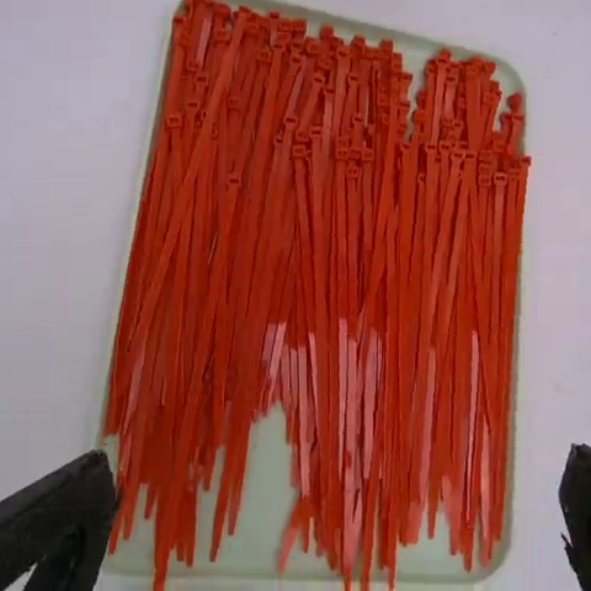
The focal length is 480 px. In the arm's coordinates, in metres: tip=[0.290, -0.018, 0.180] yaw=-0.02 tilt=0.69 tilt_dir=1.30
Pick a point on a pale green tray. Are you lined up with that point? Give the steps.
Pale green tray: at (254, 468)
Spot straight below the gripper: (270, 425)
Offset right in the picture ≈ -0.009 m
Offset up in the picture ≈ -0.025 m
Picture right, in the arm's axes = (cos(yaw), sin(yaw)) = (cos(-0.02), sin(-0.02)) = (1.000, -0.020)
Picture up, in the arm's axes = (-sin(yaw), cos(yaw)) = (0.020, 1.000)
Move = offset right * picture right + offset up * picture up = -0.009 * (1.000, -0.020) + (-0.025) * (0.020, 1.000) = (-0.009, -0.025) m
Goal = tip + move = (0.290, -0.018) + (-0.009, -0.025) = (0.281, -0.043) m
Length of the move = sqrt((-0.009)^2 + (-0.025)^2) = 0.027 m
Lined up (within 0.02 m)? 0.027 >= 0.02, so no
